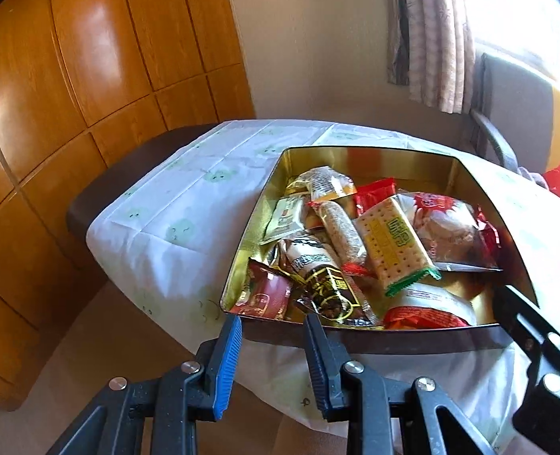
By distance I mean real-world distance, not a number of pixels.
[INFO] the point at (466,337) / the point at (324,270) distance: 13 cm
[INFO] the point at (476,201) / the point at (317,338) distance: 29 cm
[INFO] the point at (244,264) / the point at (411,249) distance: 15 cm
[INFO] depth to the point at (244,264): 22 cm
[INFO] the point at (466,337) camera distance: 13 cm
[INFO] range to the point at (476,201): 24 cm
